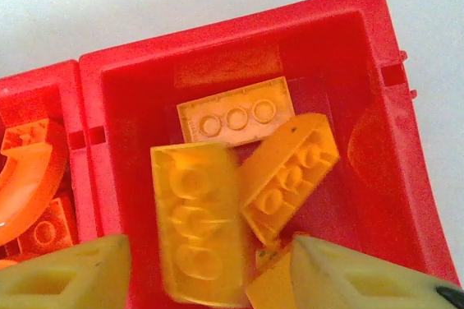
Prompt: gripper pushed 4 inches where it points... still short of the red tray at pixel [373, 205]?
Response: No.

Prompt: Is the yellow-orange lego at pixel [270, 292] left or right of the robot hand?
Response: Right.

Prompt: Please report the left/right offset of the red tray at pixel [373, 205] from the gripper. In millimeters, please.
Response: 72 millimeters to the right.

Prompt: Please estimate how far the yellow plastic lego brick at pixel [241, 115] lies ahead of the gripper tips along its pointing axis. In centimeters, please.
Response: 10.0 centimeters.

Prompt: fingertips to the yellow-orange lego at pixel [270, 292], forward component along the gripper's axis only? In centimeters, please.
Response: 2.2 centimeters.

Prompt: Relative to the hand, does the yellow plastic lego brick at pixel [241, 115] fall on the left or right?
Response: Right.

